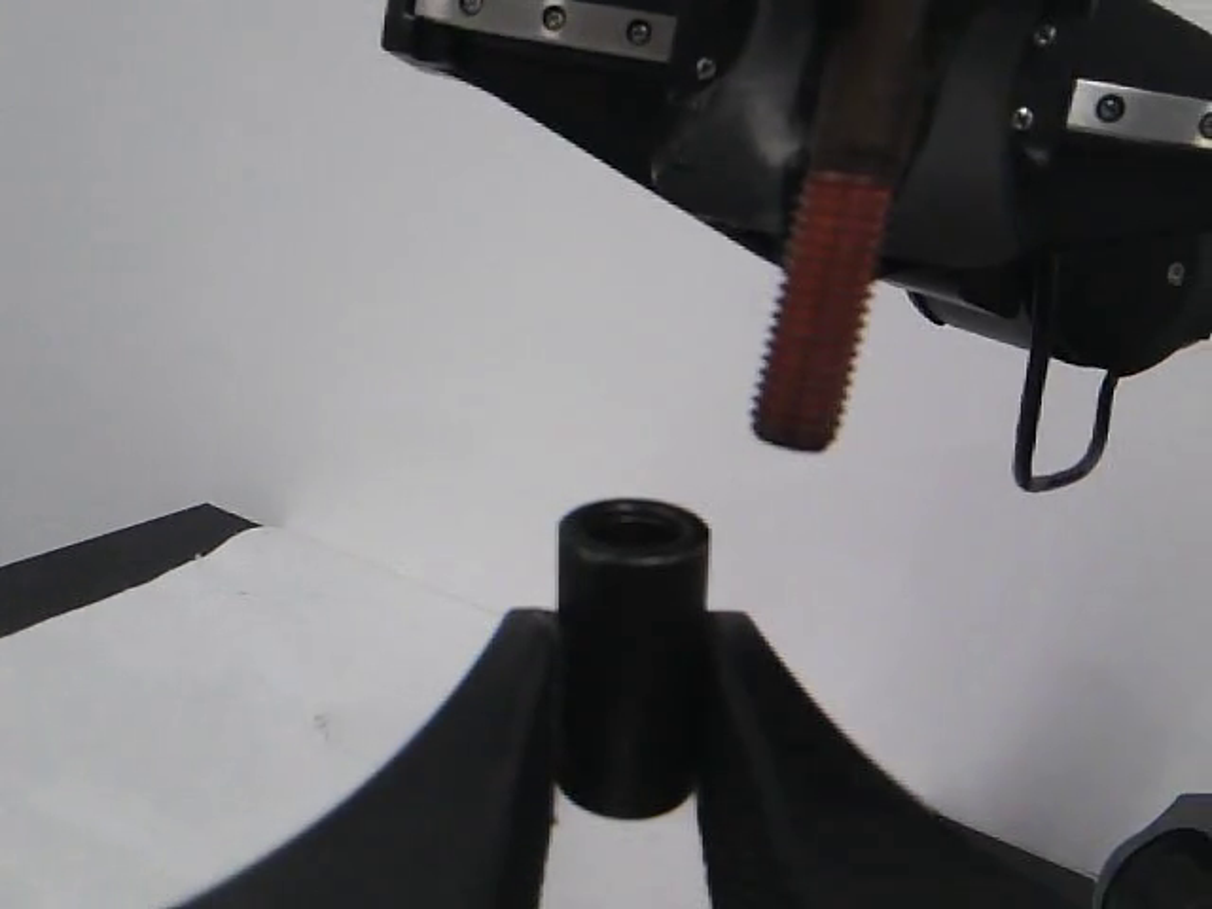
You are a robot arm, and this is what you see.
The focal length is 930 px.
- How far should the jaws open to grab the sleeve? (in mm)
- 17 mm
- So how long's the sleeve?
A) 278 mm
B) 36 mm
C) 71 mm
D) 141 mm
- B) 36 mm
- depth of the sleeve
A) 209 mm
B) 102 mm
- B) 102 mm
